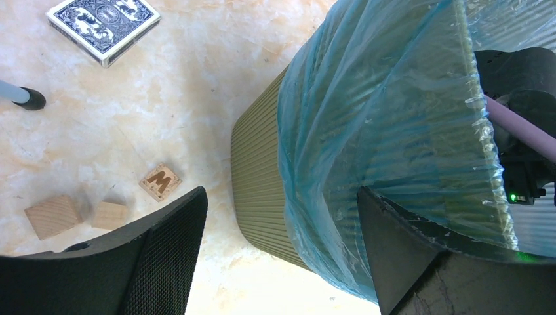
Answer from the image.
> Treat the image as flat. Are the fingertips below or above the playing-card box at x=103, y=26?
The fingertips appear below the playing-card box at x=103, y=26 in the image.
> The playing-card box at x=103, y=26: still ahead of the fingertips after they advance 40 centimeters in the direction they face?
nope
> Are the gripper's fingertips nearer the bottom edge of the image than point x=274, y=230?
Nope.
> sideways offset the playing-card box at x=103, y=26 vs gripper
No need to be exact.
From here, 8 inches left.
